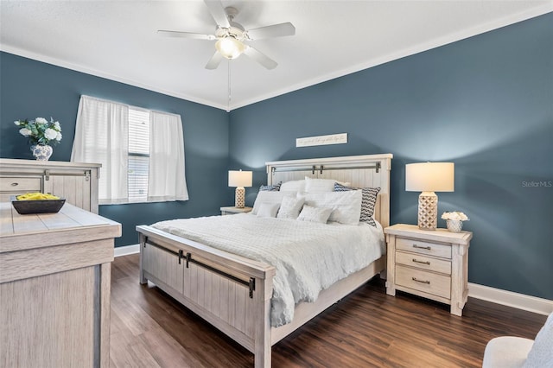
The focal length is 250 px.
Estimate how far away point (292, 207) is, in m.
3.154
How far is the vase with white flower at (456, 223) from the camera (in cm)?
249.4
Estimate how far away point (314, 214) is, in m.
2.889
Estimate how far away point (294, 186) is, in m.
3.693
